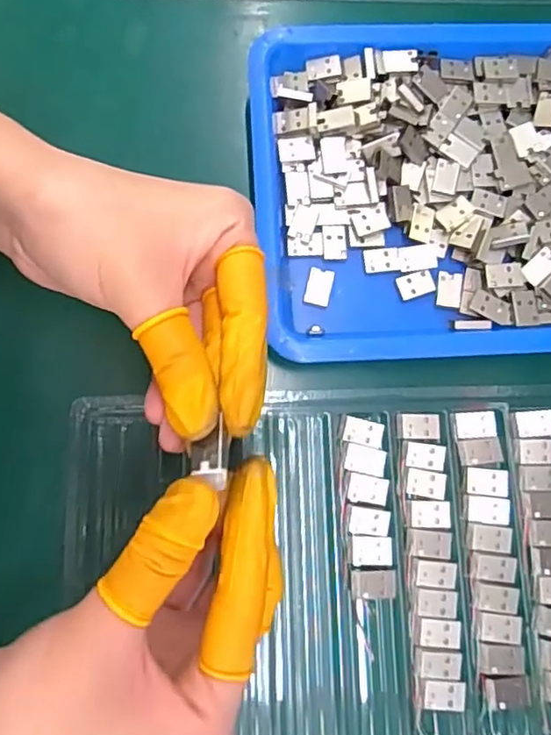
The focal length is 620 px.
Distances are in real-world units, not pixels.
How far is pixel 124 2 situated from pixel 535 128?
0.235 metres

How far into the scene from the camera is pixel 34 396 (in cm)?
31.7

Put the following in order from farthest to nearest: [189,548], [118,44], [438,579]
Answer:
[118,44] > [438,579] > [189,548]

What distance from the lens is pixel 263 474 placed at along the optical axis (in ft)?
0.684

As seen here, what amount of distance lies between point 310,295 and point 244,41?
151mm

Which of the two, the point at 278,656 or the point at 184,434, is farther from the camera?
the point at 278,656

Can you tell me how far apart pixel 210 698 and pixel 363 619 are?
4.22 inches

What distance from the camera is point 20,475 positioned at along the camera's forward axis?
12.35 inches

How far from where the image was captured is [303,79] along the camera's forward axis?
1.010 ft

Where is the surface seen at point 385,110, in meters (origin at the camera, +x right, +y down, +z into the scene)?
(0.055, -0.129, 0.298)

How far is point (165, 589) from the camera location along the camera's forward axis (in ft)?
0.652

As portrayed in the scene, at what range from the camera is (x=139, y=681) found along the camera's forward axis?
195 millimetres

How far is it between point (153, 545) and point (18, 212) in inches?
4.68

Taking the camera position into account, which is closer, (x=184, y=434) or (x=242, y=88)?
(x=184, y=434)

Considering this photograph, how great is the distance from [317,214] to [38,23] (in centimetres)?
19.0

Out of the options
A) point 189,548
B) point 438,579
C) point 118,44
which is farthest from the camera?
point 118,44

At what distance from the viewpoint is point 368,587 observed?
0.955 ft

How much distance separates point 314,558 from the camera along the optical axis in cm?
29.7

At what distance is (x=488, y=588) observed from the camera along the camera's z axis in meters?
0.295

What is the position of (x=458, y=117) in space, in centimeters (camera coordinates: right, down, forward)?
(9.5, -13.0, 30.9)

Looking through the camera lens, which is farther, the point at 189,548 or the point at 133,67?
the point at 133,67

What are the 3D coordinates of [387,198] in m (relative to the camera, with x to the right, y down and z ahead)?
(0.056, -0.086, 0.305)

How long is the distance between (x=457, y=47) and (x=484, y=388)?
0.583 ft
